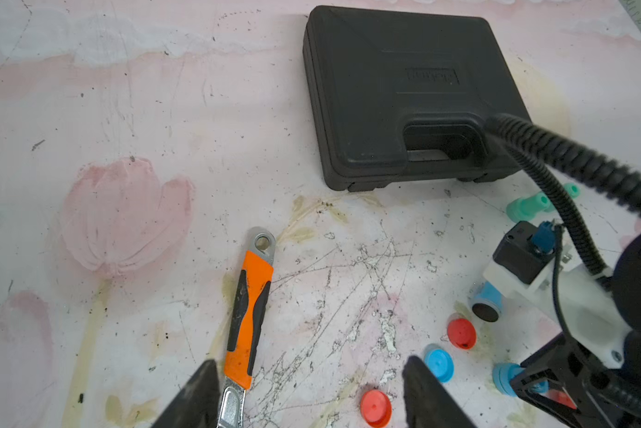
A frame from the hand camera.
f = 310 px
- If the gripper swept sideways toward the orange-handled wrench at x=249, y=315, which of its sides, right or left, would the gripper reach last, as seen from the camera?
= left
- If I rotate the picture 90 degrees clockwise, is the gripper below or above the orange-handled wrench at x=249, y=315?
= below
